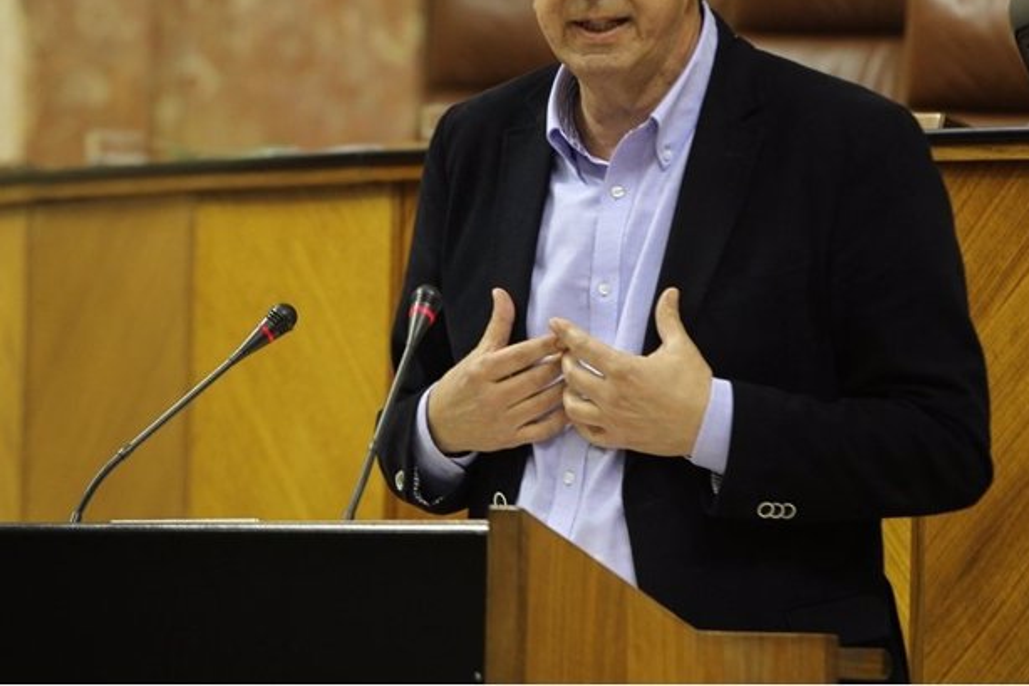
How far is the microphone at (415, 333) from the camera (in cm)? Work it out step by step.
Opposite edges: (427, 284), (353, 521)
Real size across the view ~ 20.9 cm
Size in the image = sqrt((427 - 353)**2 + (521 - 284)**2) = 248 px
Focal length ~ 9920 px
Distance = focal length * real size / size in the image = 9920 * 20.9 / 248 = 836.0 cm
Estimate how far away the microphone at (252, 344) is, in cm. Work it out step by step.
Opposite edges: (70, 515), (294, 307)
Real size across the view ~ 25.9 cm
Size in the image = sqrt((294 - 70)**2 + (515 - 307)**2) = 306 px
Distance = focal length * real size / size in the image = 9920 * 25.9 / 306 = 839.6 cm
